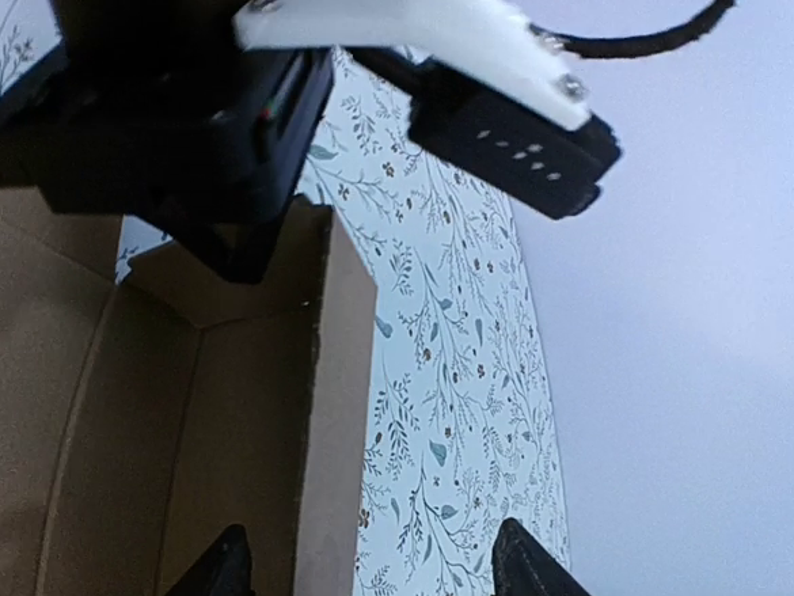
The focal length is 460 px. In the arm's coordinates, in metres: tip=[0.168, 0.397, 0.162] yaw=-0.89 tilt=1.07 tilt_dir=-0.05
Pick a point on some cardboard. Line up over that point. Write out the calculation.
Cardboard: at (111, 424)
Spot straight below the gripper: (141, 489)
Gap right in the image ≈ -0.015 m
Gap up in the image ≈ 0.028 m
Image right, in the arm's axes = (cos(yaw), sin(yaw)) = (cos(-0.89), sin(-0.89)) = (0.629, -0.777)
Image up, in the arm's axes = (-sin(yaw), cos(yaw)) = (0.777, 0.629)
Move = gap right × image right + gap up × image up = -0.015 × (0.629, -0.777) + 0.028 × (0.777, 0.629) = (0.012, 0.029) m
Goal = tip + move = (0.168, 0.397) + (0.012, 0.029) = (0.180, 0.426) m
Distance to move = √(0.012² + 0.029²) = 0.031 m
Lined up to begin with (within 0.02 m)? 0.031 ≥ 0.02, so no
